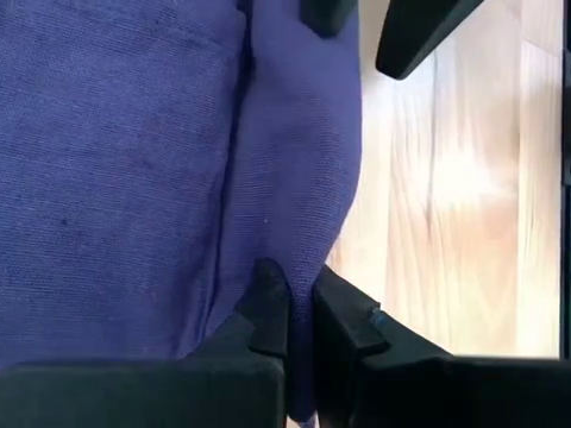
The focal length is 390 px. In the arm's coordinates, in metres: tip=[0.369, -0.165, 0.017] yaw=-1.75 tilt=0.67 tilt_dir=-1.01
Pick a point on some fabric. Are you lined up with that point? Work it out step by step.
Fabric: pixel (91, 184)
Spot straight below the gripper: (254, 280)
Error right in the picture ≈ -0.051 m
Error up in the picture ≈ 0.027 m
Picture right, in the arm's axes = (cos(yaw), sin(yaw)) = (cos(-1.75), sin(-1.75)) = (-0.178, -0.984)
Picture up, in the arm's axes = (-sin(yaw), cos(yaw)) = (0.984, -0.178)
Move = error right · picture right + error up · picture up = -0.051 · (-0.178, -0.984) + 0.027 · (0.984, -0.178) = (0.036, 0.045) m
Goal = tip + move = (0.369, -0.165) + (0.036, 0.045) = (0.405, -0.120) m
Length of the move = √(0.036² + 0.045²) = 0.058 m
Lined up (within 0.02 m)? 0.058 ≥ 0.02, so no
